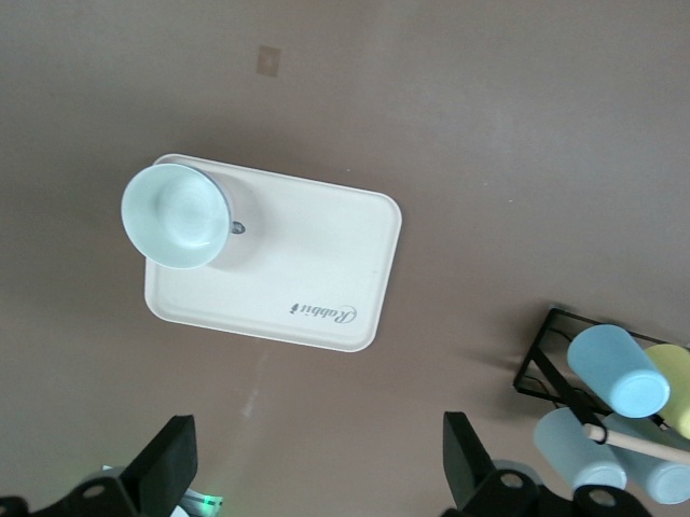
> At what distance from the camera does the spot at (589, 377) appear in cm?
Around 45.7 cm
> In terms of distance from the camera, by what margin does the spot at (184, 231) exceed the spot at (98, 478) in cm?
Around 40.2 cm
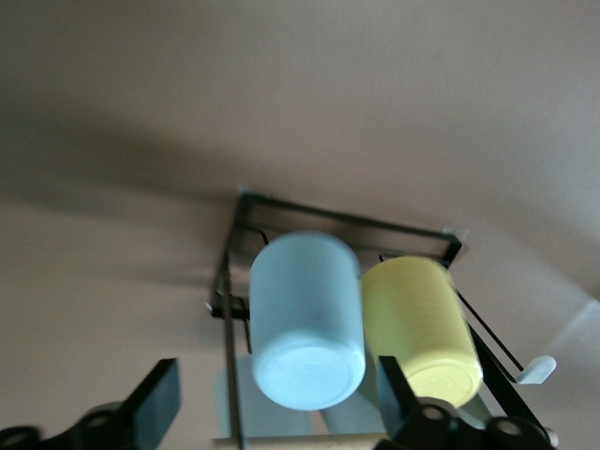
> At what distance from the camera does the spot at (487, 52) appear in cm?
Around 28.0 cm
> In terms of distance from the camera, by what margin does the spot at (191, 399) exceed the spot at (124, 344) in cm?
Around 7.2 cm
